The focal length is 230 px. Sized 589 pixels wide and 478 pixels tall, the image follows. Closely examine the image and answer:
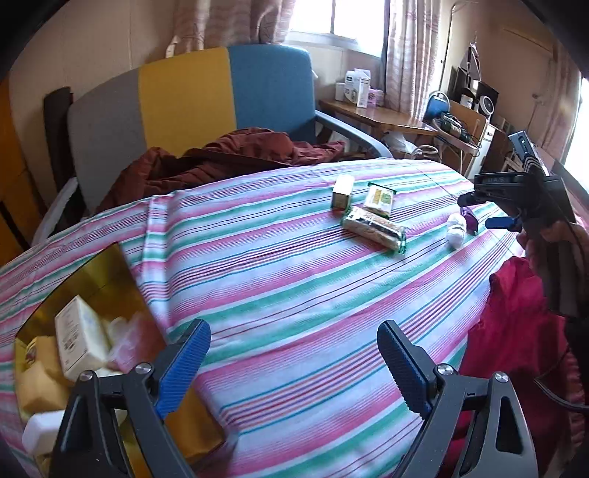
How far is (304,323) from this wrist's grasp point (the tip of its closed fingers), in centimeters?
11.4

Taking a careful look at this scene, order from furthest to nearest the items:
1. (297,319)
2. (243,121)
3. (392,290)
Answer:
(243,121) → (392,290) → (297,319)

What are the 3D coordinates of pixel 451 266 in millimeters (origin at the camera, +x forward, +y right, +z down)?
(307, 259, 14)

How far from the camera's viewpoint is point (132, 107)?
562mm

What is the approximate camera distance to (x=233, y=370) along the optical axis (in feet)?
0.644

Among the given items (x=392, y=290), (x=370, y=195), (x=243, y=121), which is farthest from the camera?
(x=243, y=121)

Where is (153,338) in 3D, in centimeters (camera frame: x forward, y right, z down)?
(18.5, -13.9, 8.0)

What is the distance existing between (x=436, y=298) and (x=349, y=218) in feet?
0.587

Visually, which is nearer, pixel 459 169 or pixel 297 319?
pixel 297 319

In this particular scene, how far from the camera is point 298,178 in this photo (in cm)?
44.8

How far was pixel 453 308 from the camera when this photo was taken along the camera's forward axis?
252 millimetres

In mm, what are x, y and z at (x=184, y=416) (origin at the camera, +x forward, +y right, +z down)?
(160, -105, 152)

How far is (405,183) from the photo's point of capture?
1.575 ft

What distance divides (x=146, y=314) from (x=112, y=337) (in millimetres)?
59

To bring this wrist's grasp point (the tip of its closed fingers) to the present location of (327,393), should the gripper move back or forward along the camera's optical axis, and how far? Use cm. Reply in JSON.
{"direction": "forward", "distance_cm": 5.4}

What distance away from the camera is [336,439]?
15.3 centimetres

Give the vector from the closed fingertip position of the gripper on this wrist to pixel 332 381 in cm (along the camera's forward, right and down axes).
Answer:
(6.4, 3.9, 8.5)

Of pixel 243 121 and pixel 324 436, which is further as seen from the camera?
pixel 243 121

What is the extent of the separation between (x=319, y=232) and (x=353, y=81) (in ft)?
3.810

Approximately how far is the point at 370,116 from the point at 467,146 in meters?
0.977

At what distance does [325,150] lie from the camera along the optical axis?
0.610 m

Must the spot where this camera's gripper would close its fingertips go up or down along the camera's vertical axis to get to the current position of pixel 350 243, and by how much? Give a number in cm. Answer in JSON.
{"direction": "up", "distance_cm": 5.6}

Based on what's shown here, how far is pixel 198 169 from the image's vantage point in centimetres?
47.9

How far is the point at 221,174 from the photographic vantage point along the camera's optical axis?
1.652 feet

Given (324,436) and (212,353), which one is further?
(212,353)

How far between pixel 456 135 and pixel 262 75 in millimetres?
1454

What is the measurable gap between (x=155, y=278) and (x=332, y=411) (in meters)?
0.271
